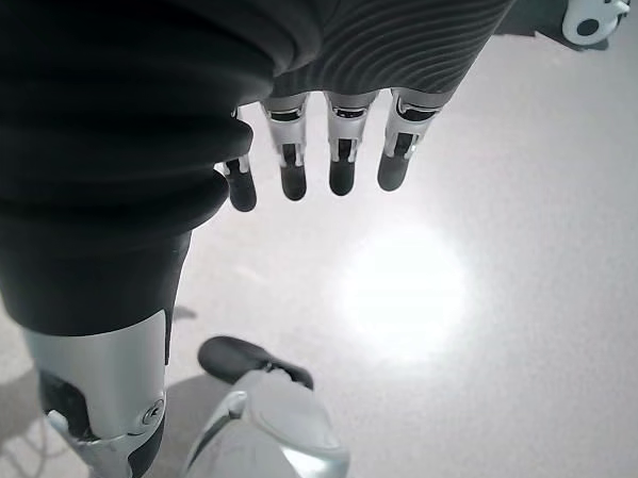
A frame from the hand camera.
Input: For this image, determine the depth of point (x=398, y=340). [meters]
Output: 0.474 meters
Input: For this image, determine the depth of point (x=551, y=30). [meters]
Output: 0.562 meters
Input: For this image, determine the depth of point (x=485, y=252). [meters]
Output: 0.496 meters
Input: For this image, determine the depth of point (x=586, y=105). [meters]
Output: 0.541 meters
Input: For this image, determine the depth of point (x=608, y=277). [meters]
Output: 0.493 meters
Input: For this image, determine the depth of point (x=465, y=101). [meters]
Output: 0.533 meters
